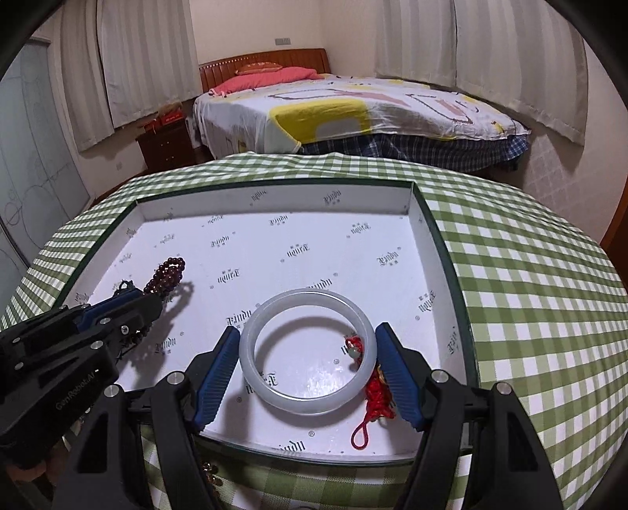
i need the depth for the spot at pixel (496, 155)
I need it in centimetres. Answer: 73.9
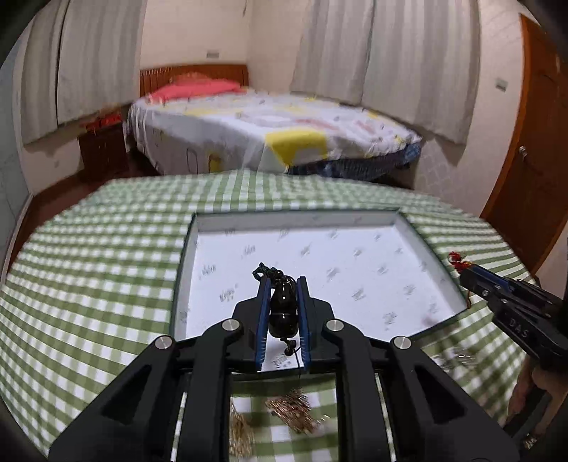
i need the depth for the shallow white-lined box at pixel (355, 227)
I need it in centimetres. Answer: 34.2
